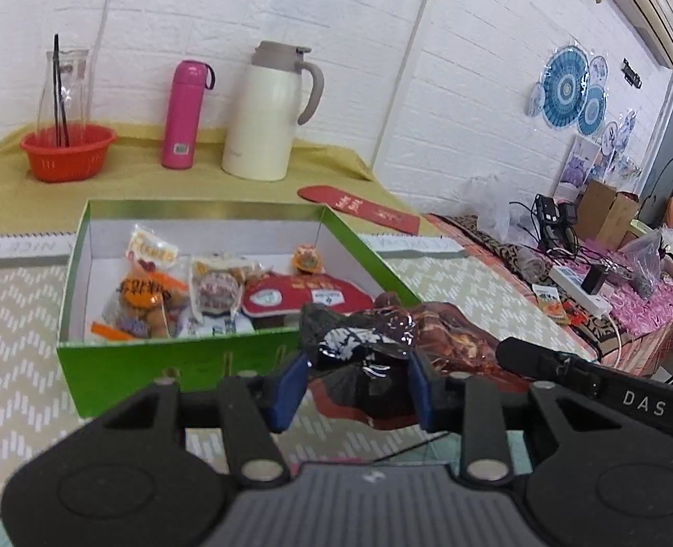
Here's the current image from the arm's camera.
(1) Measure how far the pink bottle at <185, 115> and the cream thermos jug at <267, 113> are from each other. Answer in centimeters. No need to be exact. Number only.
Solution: 15
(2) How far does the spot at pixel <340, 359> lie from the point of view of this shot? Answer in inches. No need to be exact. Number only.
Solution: 6
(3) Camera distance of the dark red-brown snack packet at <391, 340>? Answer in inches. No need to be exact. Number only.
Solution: 7
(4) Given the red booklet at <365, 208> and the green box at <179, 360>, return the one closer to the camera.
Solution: green box
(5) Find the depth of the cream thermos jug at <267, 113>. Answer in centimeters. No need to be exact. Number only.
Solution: 64
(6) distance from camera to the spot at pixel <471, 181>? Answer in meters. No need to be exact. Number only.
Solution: 1.10
